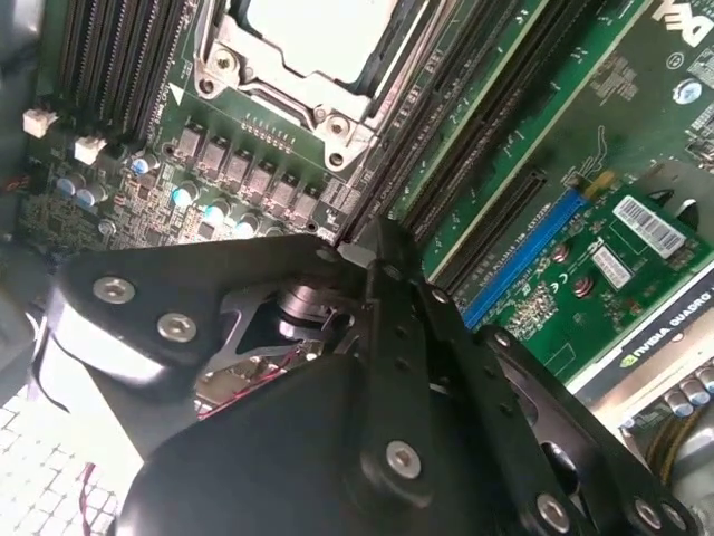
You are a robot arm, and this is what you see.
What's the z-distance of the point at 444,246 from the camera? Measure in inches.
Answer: 7.4 in.
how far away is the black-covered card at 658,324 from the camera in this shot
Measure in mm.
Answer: 116 mm.
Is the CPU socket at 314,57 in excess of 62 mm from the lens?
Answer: Yes.
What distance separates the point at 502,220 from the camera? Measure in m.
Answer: 0.176 m.
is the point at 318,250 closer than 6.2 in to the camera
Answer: Yes.
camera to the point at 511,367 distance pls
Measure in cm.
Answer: 11.3 cm.
